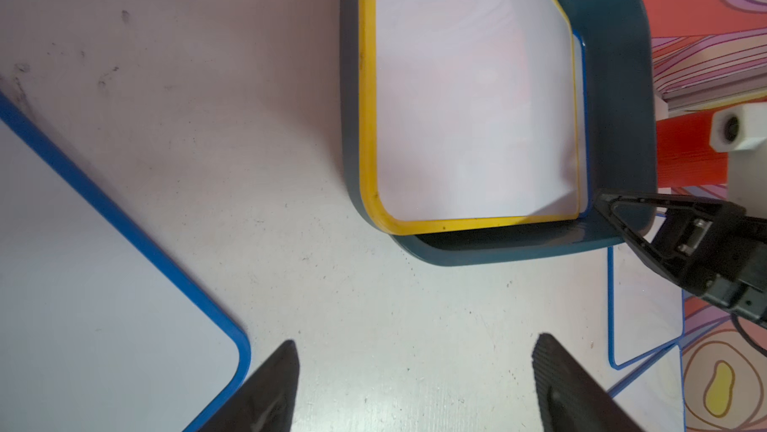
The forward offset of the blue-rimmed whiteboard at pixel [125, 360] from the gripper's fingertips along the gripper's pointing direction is 2.2 centimeters.
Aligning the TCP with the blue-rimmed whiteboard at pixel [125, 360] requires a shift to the left.
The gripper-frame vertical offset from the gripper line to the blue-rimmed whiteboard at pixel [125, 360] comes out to 3.3 centimeters down.
